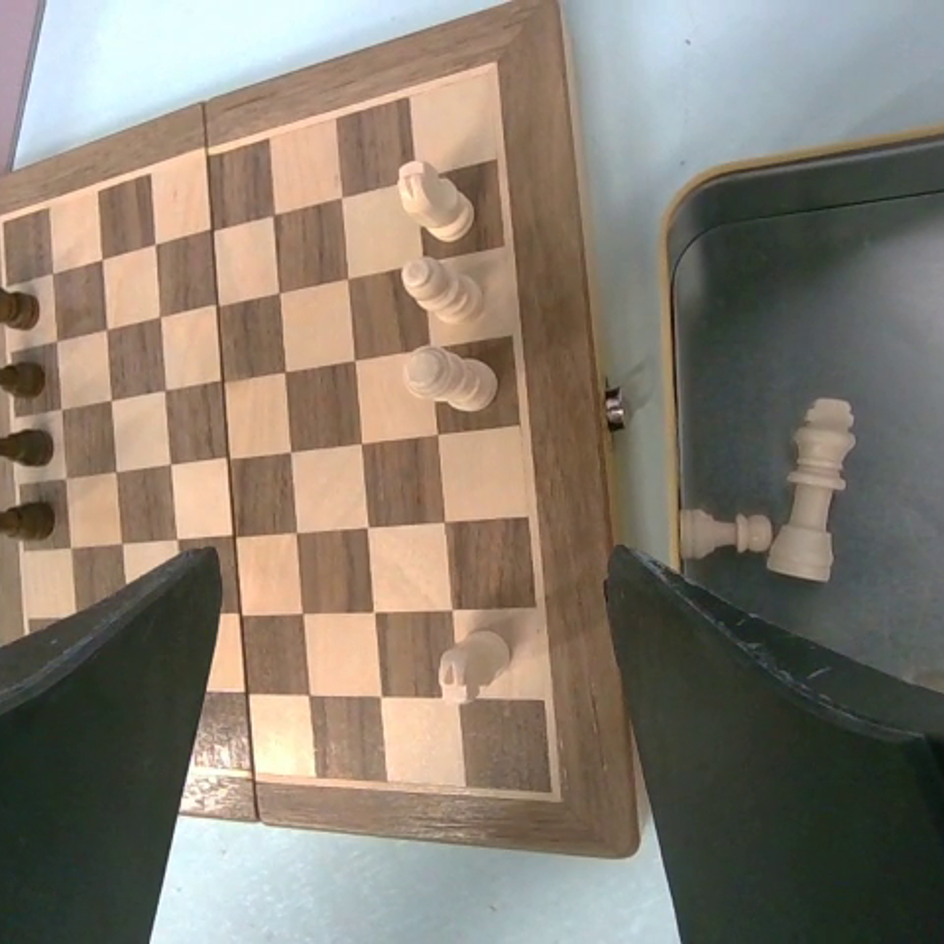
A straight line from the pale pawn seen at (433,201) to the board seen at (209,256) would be 11.1 centimetres long.
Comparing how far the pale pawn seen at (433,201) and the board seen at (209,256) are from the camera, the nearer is the pale pawn.
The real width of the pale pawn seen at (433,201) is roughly 1.7 centimetres.
